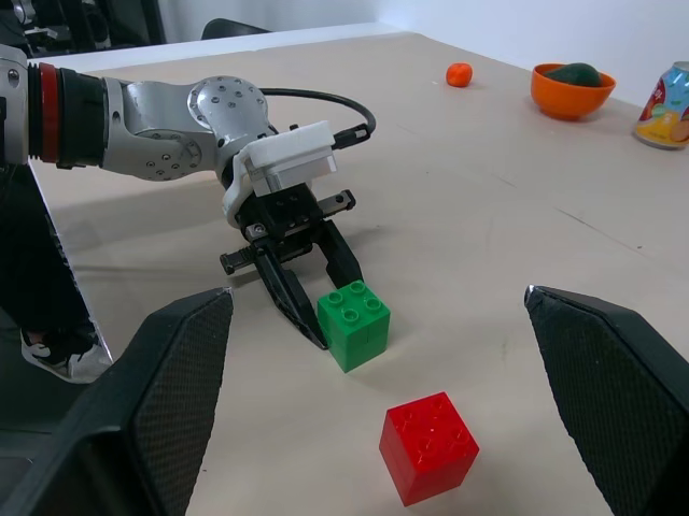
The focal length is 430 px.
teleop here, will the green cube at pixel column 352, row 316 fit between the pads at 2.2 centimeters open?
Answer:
No.
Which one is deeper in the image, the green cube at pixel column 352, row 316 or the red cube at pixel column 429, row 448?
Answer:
The green cube.
